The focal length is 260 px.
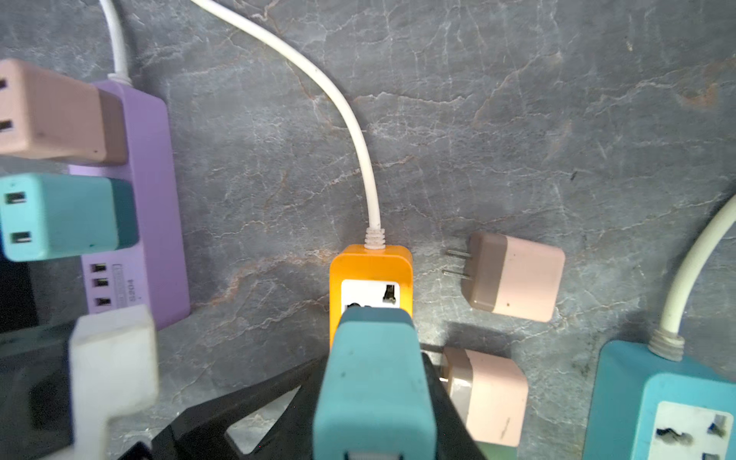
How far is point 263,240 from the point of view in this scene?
19.0 centimetres

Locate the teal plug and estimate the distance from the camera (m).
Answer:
(374, 378), 0.061 m

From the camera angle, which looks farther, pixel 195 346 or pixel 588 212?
pixel 195 346

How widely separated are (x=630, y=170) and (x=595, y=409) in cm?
14.1

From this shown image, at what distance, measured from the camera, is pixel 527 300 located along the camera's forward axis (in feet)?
0.466

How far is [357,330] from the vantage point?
7.9 centimetres

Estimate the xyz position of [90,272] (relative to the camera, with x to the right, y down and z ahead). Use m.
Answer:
(-0.191, 0.033, 0.175)

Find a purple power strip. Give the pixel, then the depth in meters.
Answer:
(147, 199), 0.174 meters

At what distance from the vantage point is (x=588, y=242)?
16.0 cm

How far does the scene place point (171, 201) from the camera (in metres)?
0.192

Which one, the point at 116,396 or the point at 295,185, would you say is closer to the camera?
the point at 116,396

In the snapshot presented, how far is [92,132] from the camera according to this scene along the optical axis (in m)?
0.147

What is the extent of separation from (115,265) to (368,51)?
0.706 feet

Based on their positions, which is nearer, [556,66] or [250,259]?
[556,66]

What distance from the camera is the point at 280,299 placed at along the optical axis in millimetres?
191

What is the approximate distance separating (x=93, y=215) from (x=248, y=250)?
0.083 metres

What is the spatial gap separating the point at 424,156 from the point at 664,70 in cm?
14.3

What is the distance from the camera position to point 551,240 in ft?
0.535

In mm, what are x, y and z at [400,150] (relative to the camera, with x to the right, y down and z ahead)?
(19, -44, 172)
